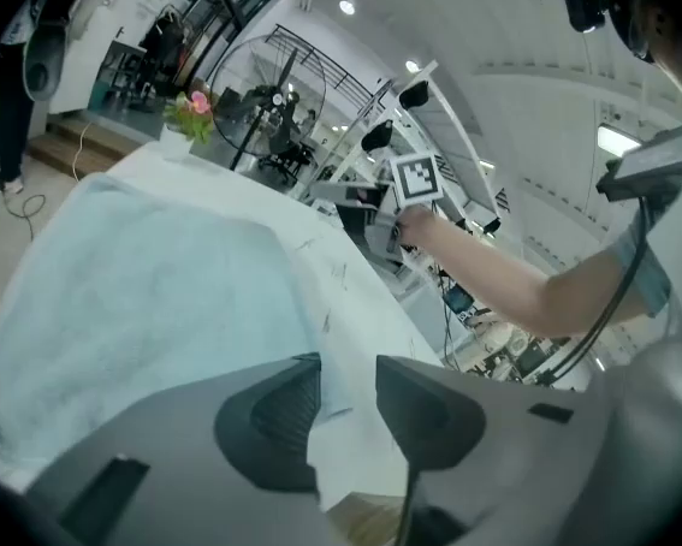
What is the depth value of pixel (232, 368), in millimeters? It's about 149 millimeters away.
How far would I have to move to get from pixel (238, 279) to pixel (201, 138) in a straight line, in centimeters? It's about 37.4 centimeters.
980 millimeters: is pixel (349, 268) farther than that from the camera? No.
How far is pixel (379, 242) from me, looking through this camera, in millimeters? The depth is 279 millimeters.
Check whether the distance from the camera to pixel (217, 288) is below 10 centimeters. No.
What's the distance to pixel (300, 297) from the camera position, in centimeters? About 28.8 centimeters.
